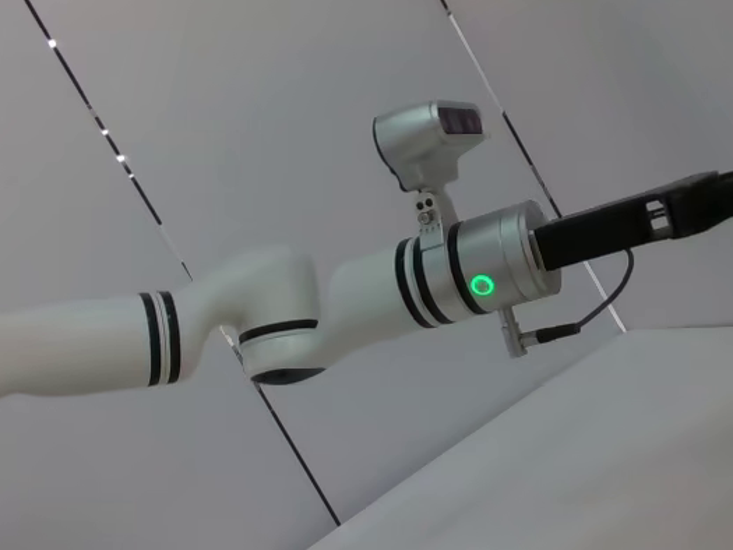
How far into the scene is the spot at (84, 28), counting from the camera?
Options: 36.2 cm | 89.6 cm | 57.0 cm
Answer:
89.6 cm
depth of the spot at (263, 468) relative to the spot at (510, 264), how much more
Options: 40.3 cm | 150.5 cm | 62.5 cm | 97.0 cm
Answer:
40.3 cm
I'd like to know the distance between the spot at (263, 468) and the spot at (161, 112).
Options: 85.9 cm | 39.7 cm
Answer:
39.7 cm
how far away is the spot at (161, 112) from the camera in this shot
Options: 91.1 cm | 43.8 cm | 63.2 cm
Answer:
91.1 cm
Tell me the distance between the camera and the spot at (159, 187).
Options: 90.7 cm | 35.5 cm | 56.8 cm | 22.2 cm
Answer:
90.7 cm
Determine the distance from the spot at (159, 187) to the spot at (84, 28).
Options: 7.1 cm | 11.3 cm | 28.7 cm | 18.0 cm
Answer:
18.0 cm
camera to the spot at (393, 298) distance pls
Options: 55.4 cm | 241.2 cm | 115.6 cm
Answer:
55.4 cm
Report the point-to-point distance between the spot at (369, 310) and the spot at (510, 264).
Options: 21.7 cm | 10.3 cm
Answer:
10.3 cm
